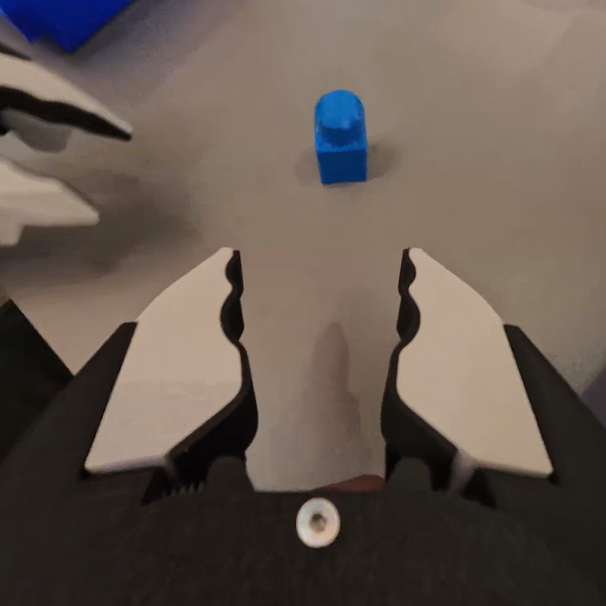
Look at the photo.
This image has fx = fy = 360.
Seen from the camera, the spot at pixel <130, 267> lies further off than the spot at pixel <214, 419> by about 18.4 centimeters.
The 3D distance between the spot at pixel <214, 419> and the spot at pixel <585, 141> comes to 28.8 centimeters.
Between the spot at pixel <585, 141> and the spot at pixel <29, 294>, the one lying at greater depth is the spot at pixel <29, 294>.
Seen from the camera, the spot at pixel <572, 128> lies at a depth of 22.4 centimeters.
